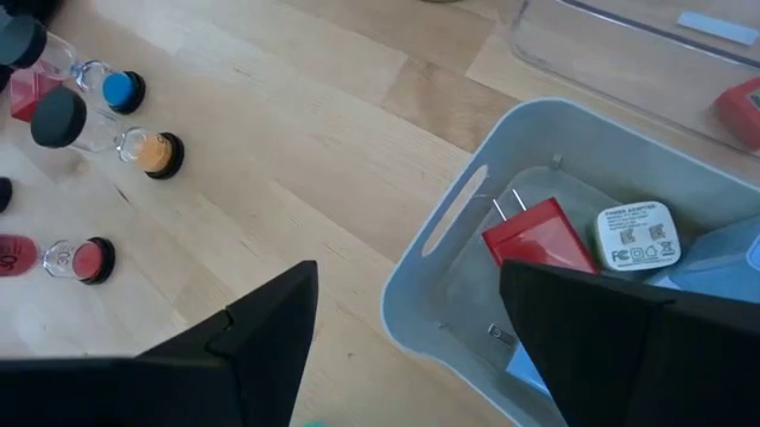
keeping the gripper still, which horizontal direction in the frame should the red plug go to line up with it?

left

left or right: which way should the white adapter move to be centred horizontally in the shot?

left

